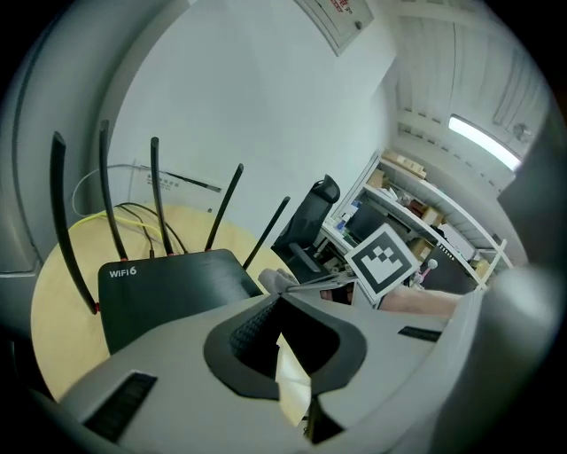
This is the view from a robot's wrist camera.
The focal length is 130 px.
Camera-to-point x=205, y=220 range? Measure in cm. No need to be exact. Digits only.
42
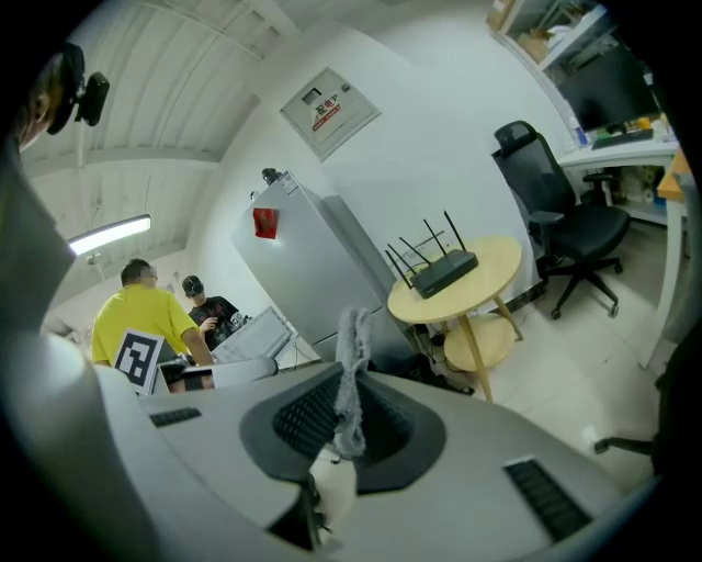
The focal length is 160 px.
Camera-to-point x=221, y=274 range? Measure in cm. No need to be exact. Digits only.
186
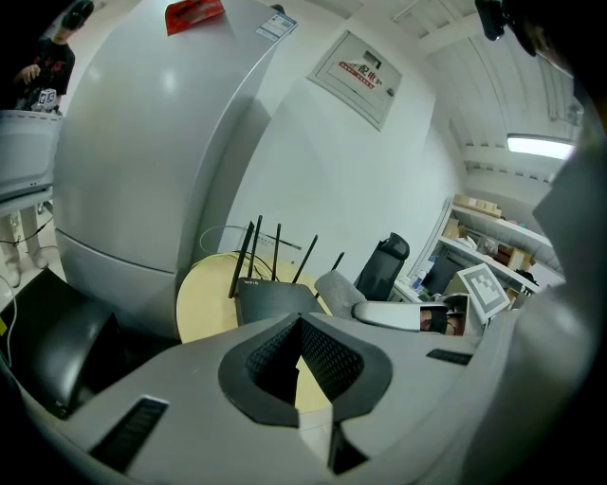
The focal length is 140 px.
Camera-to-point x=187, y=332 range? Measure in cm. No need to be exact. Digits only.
21
